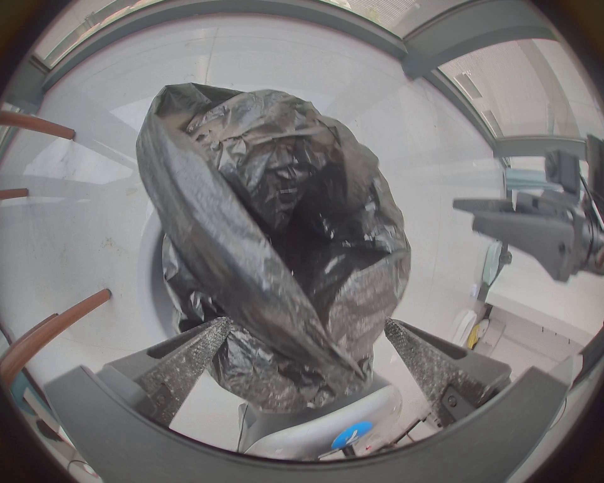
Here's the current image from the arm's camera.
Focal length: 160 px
Q1. For this image, determine the depth of point <430, 161>. Give it in cm. Format: JSON
A1. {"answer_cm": 47.5}

Q2. For this image, determine the depth of point <416, 296>. Give it in cm. Format: JSON
A2. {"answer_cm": 57.0}

Q3. For this image, determine the depth of point <442, 262>. Give it in cm. Format: JSON
A3. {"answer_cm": 60.9}

Q4. For this image, determine the depth of point <430, 148>. Give it in cm. Format: JSON
A4. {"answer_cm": 46.6}

Q5. For this image, determine the depth of point <435, 152>. Give it in cm. Format: JSON
A5. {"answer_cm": 47.9}

Q6. For this image, determine the depth of point <410, 200>. Give it in cm. Format: JSON
A6. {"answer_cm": 46.2}

Q7. What's the 3D distance point <430, 148> to point <416, 296> (cm)? Format: JSON
A7. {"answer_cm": 59.0}

